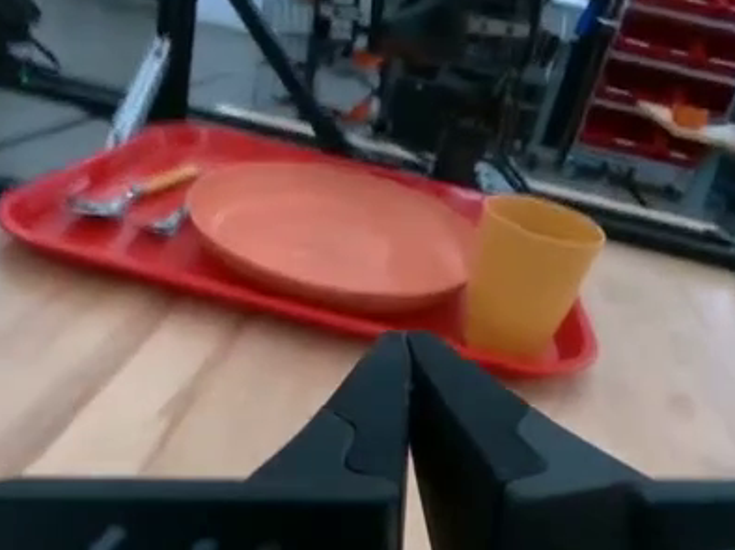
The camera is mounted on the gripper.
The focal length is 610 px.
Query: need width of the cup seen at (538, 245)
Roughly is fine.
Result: 7 centimeters
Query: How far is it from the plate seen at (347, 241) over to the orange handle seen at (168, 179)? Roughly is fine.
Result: 18 centimeters
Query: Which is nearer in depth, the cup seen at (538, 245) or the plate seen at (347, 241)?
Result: the cup
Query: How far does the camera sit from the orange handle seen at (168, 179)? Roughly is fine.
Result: 57 centimeters
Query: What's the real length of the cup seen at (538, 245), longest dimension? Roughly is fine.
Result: 11 centimeters
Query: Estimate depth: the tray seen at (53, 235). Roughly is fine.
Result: 44 centimeters
